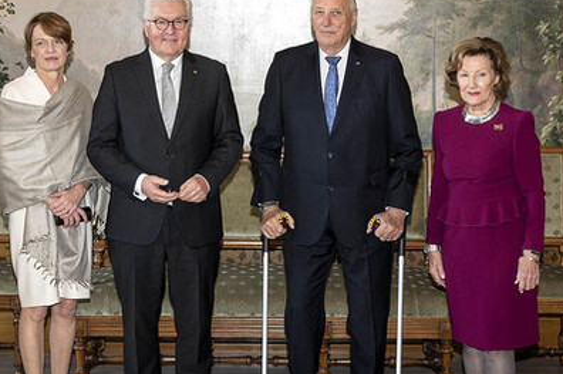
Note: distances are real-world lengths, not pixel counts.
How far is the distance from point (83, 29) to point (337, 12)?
5.95 feet

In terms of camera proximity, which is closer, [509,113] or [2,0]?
[509,113]

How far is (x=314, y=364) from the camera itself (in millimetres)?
3842

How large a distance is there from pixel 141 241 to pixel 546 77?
8.24ft

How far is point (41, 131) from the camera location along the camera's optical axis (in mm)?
3626

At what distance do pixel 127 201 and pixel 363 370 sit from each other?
3.53 feet

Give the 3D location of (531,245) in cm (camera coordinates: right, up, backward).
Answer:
(84, -19, -348)

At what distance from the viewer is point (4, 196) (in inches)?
144

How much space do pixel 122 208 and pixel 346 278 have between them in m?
0.86

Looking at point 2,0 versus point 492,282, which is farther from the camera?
point 2,0

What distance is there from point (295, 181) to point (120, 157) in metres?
0.65

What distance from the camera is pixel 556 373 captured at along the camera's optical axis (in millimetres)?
4924

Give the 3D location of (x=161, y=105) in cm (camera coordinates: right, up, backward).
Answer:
(-44, 30, -364)

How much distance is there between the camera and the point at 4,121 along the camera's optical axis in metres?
3.63

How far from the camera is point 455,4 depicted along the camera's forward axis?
5032mm

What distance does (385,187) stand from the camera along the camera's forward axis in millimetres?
3754

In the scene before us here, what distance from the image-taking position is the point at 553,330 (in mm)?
5265

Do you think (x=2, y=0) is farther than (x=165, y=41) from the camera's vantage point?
Yes

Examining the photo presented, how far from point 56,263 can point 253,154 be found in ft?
2.75

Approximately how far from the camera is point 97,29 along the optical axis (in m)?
4.99

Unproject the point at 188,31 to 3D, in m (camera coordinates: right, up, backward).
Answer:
(-0.34, 0.56, -3.60)
